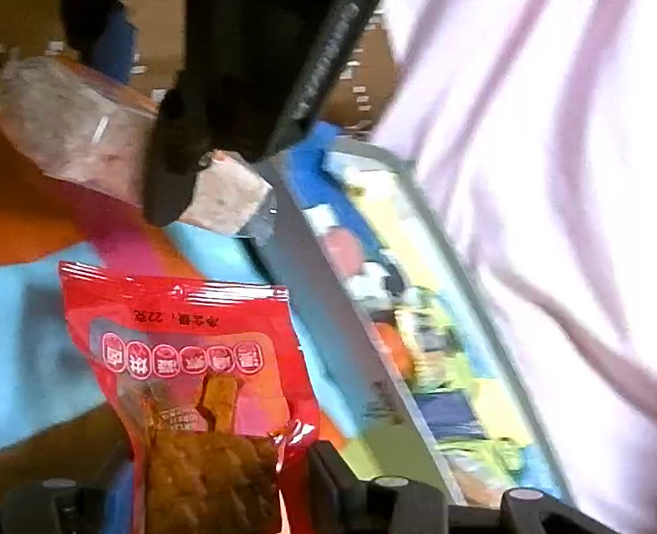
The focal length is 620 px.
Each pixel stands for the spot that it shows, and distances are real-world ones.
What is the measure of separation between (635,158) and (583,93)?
0.077 metres

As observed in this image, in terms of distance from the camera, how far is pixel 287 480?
5.27 inches

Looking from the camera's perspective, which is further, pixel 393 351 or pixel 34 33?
pixel 393 351

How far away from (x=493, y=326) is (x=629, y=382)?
0.493 feet

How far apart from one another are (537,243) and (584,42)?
0.208 meters

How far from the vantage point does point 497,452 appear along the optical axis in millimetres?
463

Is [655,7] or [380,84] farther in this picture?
[655,7]

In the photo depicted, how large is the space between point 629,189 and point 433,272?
0.205m

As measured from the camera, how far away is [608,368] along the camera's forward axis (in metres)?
0.525

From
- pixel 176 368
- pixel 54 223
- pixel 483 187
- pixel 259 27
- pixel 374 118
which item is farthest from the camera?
pixel 483 187

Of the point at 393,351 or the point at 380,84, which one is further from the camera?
the point at 380,84

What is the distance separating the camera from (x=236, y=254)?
1.049ft

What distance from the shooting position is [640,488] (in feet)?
1.701

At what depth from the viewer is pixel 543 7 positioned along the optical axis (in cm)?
52.4

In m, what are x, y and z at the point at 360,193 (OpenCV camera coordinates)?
(0.026, -0.057, 0.484)

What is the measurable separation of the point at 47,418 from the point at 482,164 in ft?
1.444

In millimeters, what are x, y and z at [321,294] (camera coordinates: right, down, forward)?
(-3, 13, 309)

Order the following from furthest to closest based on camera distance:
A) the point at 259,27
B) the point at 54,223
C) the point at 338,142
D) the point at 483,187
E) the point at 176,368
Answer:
the point at 483,187
the point at 338,142
the point at 54,223
the point at 176,368
the point at 259,27

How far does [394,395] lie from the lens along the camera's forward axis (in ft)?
0.965

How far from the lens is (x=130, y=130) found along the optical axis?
16.4cm

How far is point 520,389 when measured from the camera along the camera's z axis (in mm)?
516

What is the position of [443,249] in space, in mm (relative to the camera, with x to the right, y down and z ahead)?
(101, -16, 534)

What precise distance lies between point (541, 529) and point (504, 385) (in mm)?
460
